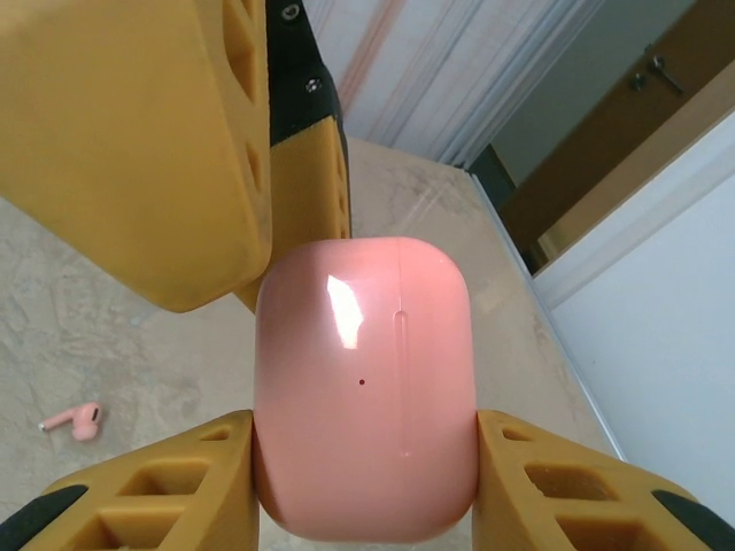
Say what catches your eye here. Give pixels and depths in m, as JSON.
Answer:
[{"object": "case", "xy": [362, 392], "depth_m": 0.083}]

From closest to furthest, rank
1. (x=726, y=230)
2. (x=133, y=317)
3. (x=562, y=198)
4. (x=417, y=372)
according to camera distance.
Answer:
1. (x=417, y=372)
2. (x=133, y=317)
3. (x=726, y=230)
4. (x=562, y=198)

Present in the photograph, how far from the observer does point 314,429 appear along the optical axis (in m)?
0.08

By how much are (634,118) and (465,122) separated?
3.371ft

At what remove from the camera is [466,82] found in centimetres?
71.6

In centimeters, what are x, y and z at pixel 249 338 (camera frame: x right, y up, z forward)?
(-9.8, -5.5, 38.4)

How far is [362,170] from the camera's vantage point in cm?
62.9

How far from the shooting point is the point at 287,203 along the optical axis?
0.399 feet

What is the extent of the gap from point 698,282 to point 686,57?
1226 mm

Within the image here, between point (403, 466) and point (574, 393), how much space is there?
0.54m

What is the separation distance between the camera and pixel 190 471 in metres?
0.07

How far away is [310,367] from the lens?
85 millimetres

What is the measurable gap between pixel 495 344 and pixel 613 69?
231.4 centimetres

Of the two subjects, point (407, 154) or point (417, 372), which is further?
point (407, 154)

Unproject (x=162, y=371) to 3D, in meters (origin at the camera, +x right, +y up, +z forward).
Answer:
(-0.149, -0.073, 0.332)

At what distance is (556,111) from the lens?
2.54 metres

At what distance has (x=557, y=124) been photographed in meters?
2.52

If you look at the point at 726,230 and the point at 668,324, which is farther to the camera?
the point at 668,324
